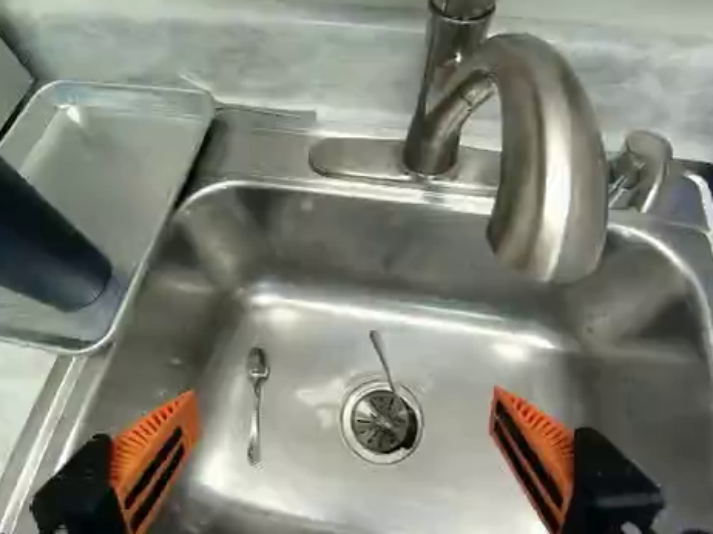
Input: Estimate the camera's range to the spot at pixel (676, 210). (in cm)
Output: about 40.0 centimetres
Input: Work out how far the faucet near (550, 161) is from the camera's viewpoint. (in cm)
Output: about 16.8 centimetres
Input: Say which is nearer to the lens: the sink basin near (295, 531) or the spot at pixel (73, 253).
Output: the spot at pixel (73, 253)
Input: Taking depth into account, what's the distance between the drain near (383, 419) and the faucet near (550, 161)? (in cm)
Output: about 42.4 centimetres
Input: Is the drain near (383, 419) less than 30 centimetres out from the lens?
Output: no
Input: Please tell me the depth of the dark blue cup near (3, 223) as seen from the camera. (in cm)
Output: about 25.1 centimetres
